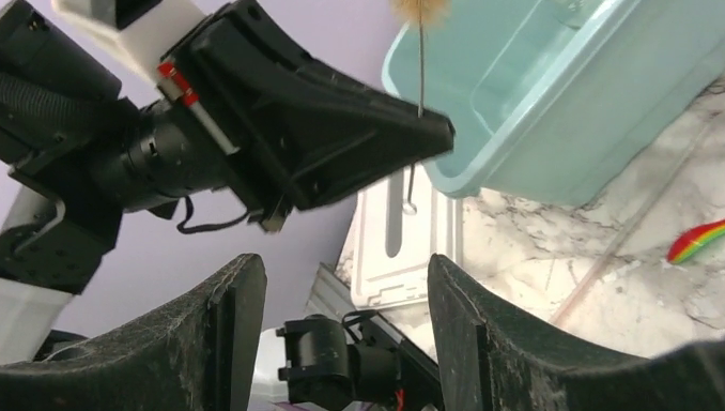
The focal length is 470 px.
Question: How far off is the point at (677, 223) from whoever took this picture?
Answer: Somewhere near 33 centimetres.

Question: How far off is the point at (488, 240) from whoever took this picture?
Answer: Somewhere near 48 centimetres.

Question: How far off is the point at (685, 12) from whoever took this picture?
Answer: Somewhere near 27 centimetres.

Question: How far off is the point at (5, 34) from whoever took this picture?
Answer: Somewhere near 20 centimetres.

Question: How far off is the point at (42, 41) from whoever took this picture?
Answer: Somewhere near 21 centimetres.

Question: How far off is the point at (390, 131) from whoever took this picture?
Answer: Somewhere near 22 centimetres.

